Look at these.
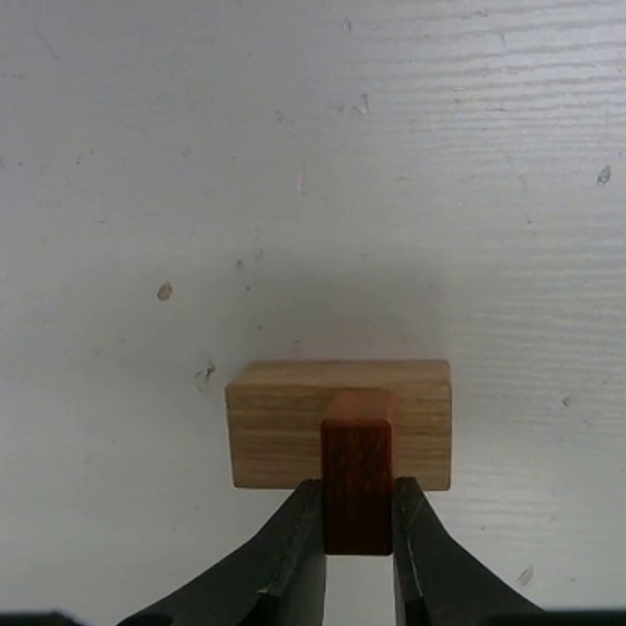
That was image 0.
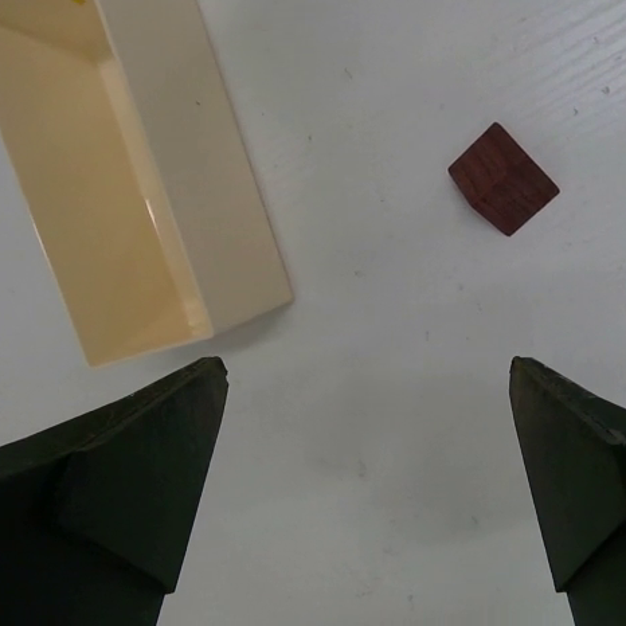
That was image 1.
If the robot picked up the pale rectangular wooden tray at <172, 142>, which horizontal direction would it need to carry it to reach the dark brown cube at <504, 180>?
right

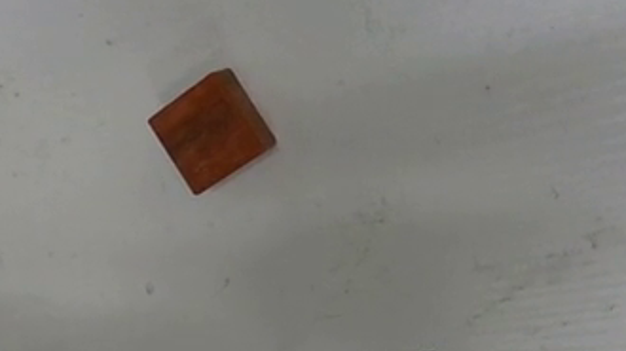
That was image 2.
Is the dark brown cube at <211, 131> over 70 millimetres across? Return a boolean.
false

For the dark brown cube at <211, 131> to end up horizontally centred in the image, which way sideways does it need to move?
right

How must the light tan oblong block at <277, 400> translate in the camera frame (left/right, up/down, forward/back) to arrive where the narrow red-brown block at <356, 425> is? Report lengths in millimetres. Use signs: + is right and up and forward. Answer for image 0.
22, -5, -40

